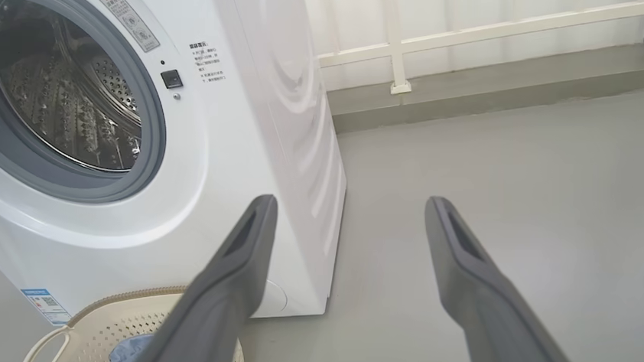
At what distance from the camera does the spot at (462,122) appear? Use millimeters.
1196 millimeters
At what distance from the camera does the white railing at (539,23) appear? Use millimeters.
1179 millimeters
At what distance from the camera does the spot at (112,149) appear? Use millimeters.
678 millimeters
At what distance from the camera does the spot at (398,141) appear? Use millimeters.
1191 millimeters
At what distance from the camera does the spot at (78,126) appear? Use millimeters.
677 millimeters
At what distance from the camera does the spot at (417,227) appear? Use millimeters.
833 millimeters
